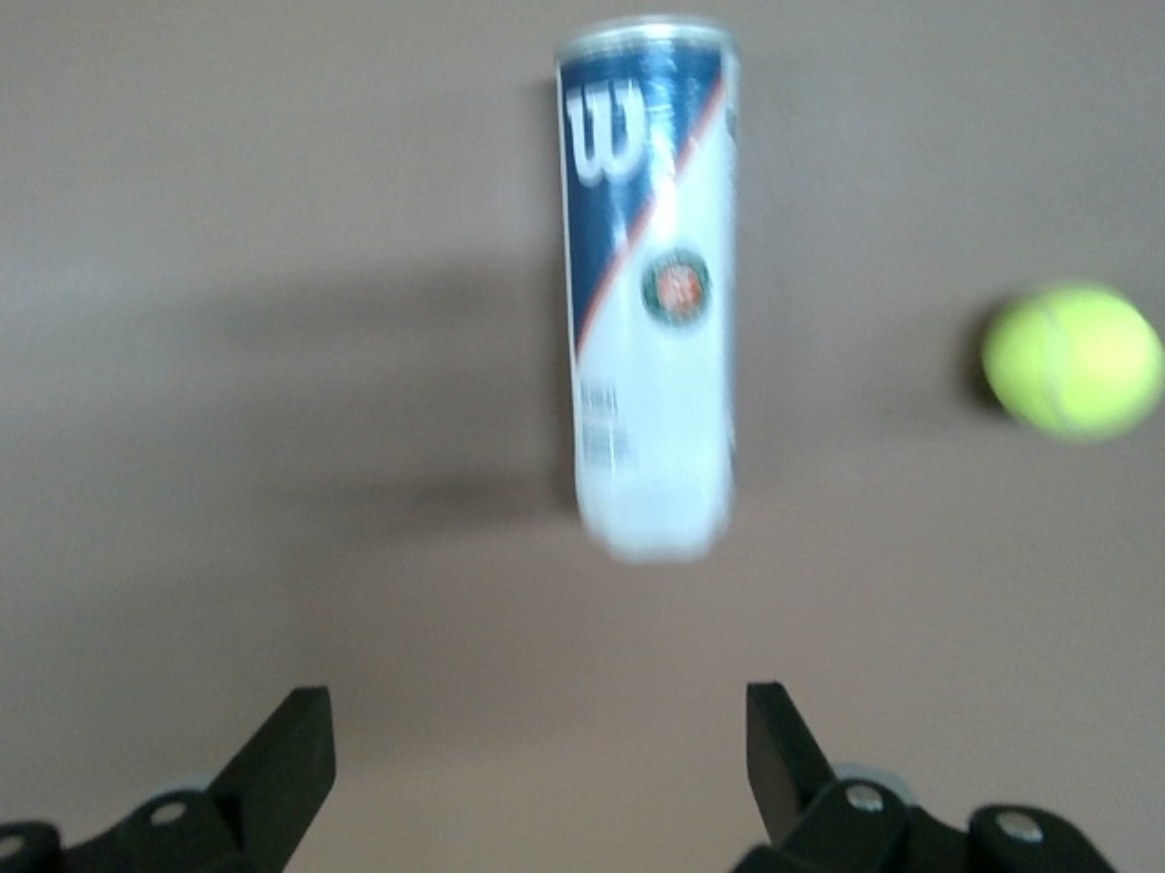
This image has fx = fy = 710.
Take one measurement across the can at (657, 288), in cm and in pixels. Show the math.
Real size ≈ 6.6 cm
Edge pixels: (568, 293), (732, 285)
Size in the image = √((732 - 568)² + (293 - 285)²) = 164 px
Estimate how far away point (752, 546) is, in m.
0.37
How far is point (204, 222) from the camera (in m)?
0.32
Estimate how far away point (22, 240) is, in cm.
32.1
